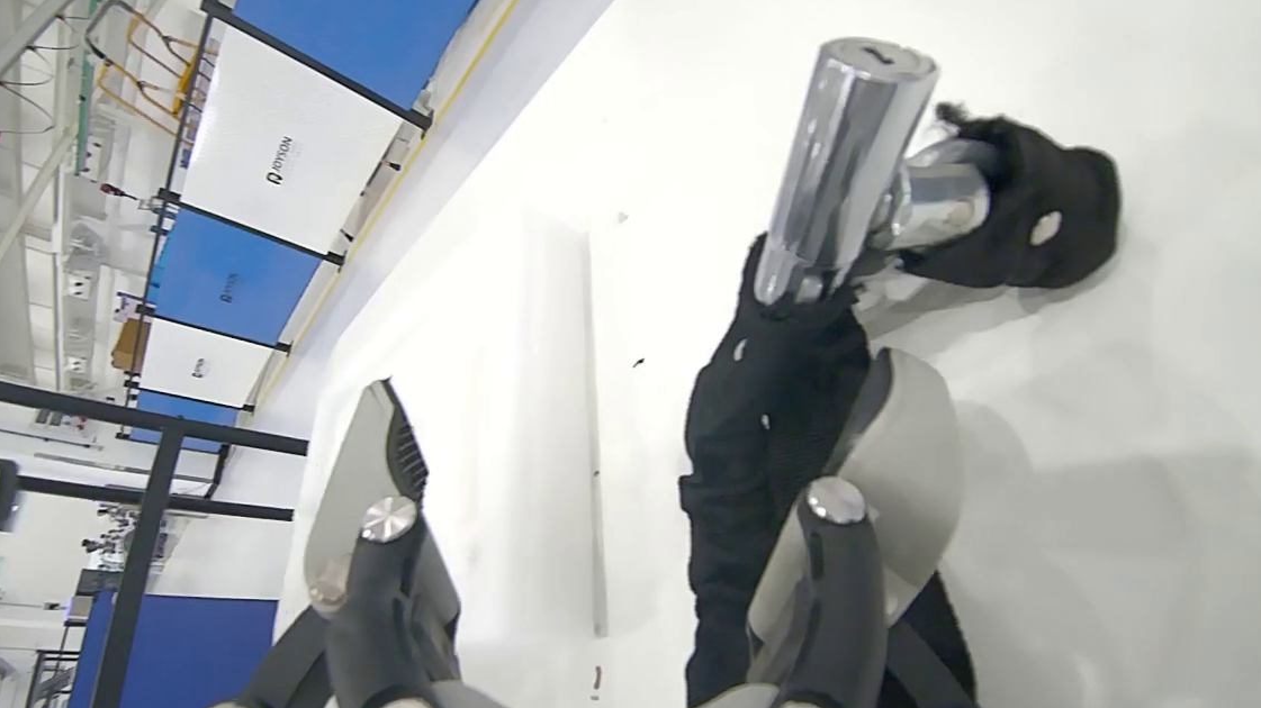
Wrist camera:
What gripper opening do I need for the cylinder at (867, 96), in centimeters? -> 1.9
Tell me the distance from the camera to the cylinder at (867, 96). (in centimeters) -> 8.2
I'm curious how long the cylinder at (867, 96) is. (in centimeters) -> 4.8
